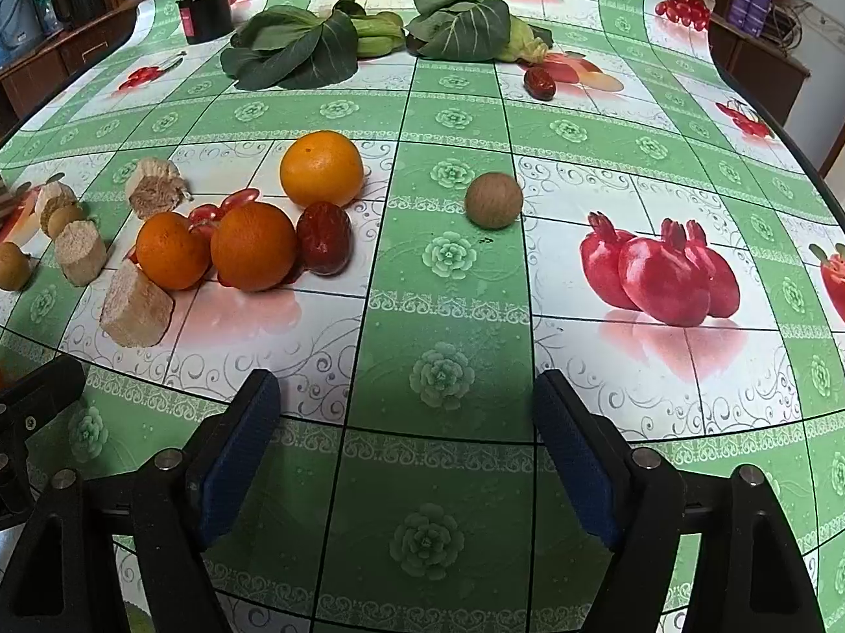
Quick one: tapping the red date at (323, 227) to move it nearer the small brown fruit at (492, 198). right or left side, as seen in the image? Left.
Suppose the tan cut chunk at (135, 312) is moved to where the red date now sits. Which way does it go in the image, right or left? Right.
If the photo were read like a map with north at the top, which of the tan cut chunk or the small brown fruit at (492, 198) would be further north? The small brown fruit.
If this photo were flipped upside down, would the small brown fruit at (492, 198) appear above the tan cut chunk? No.
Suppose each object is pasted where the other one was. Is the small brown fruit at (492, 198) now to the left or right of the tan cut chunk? Left.
